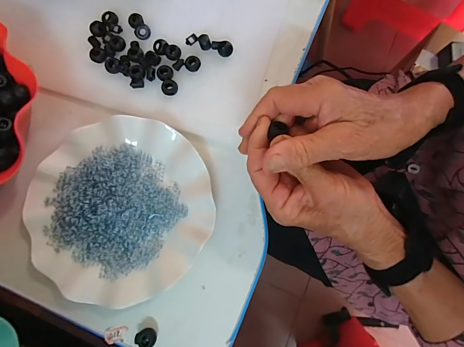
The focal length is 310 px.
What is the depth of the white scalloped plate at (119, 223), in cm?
31.9
